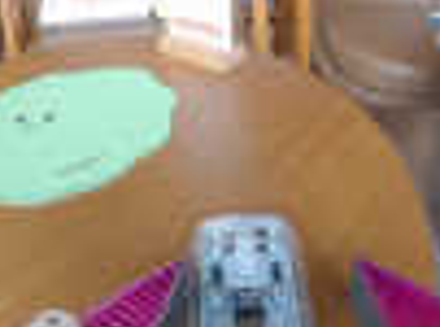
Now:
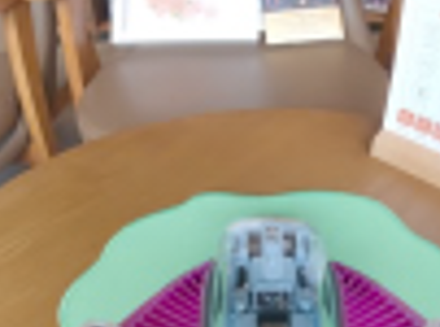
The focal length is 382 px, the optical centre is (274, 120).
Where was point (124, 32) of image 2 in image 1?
[50, 15]
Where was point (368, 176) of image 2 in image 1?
[151, 61]
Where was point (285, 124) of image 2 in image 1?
[116, 42]
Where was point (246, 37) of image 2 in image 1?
[140, 13]
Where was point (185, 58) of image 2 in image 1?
[91, 32]
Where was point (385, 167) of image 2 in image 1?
[167, 57]
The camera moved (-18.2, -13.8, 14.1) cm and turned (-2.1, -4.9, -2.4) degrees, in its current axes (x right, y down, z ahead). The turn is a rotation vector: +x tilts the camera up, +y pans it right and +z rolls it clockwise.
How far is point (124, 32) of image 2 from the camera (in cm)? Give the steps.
Same point in image 1: (50, 15)
Lens distortion: too large to triangulate
Estimated depth ≈ 71.5 cm
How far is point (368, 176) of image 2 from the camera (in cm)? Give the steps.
Same point in image 1: (151, 61)
Lens distortion: too large to triangulate
Estimated depth ≈ 30.2 cm
